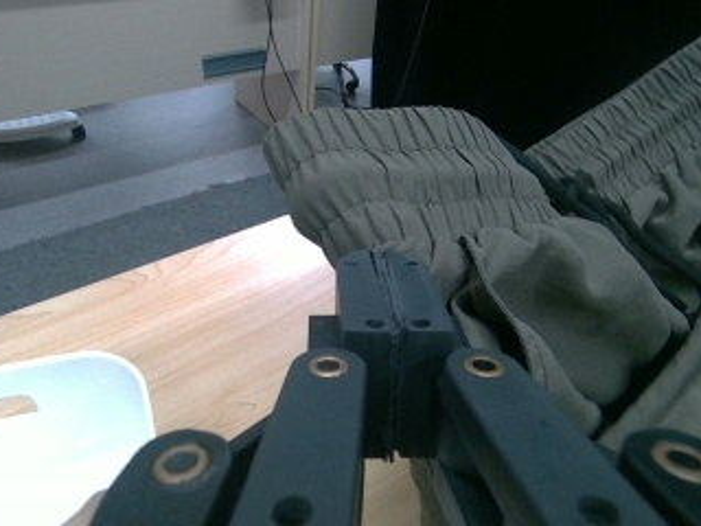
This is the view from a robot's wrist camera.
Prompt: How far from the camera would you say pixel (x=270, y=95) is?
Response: 186 cm

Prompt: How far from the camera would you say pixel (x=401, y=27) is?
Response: 143 cm

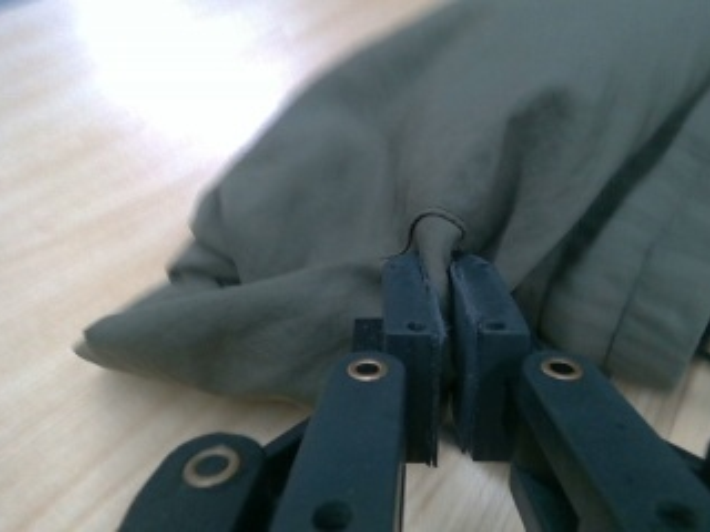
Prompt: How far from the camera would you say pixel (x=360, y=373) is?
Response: 7 cm

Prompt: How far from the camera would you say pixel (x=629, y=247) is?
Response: 14 cm

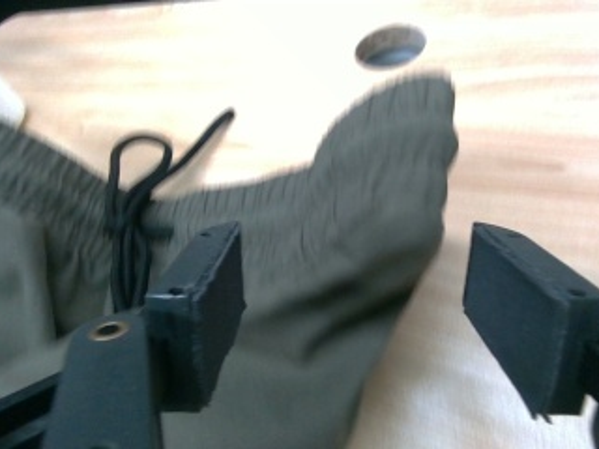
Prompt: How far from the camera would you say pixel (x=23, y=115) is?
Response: 39 cm

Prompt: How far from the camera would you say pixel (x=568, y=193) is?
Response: 18 cm

